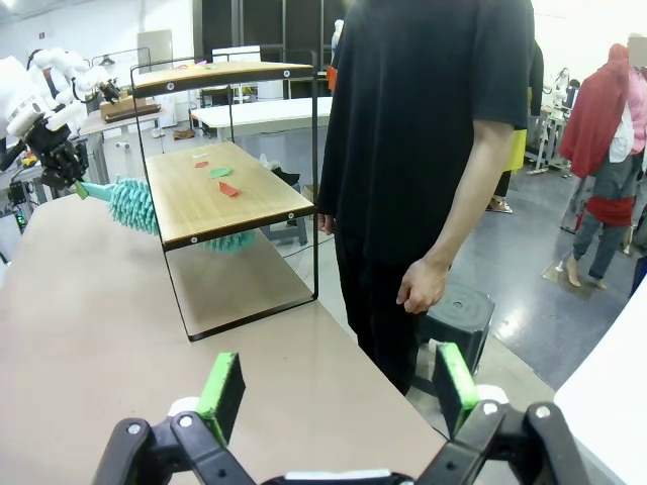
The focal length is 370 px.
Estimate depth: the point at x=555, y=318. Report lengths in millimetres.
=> about 1652 millimetres
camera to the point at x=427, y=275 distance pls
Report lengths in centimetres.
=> about 59.0 centimetres
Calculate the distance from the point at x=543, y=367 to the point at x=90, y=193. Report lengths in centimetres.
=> about 177.1 centimetres
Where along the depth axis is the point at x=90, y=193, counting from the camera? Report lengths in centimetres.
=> about 60.0 centimetres
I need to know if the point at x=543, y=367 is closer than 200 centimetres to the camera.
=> yep
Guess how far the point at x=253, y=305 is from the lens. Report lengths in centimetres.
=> about 55.8 centimetres
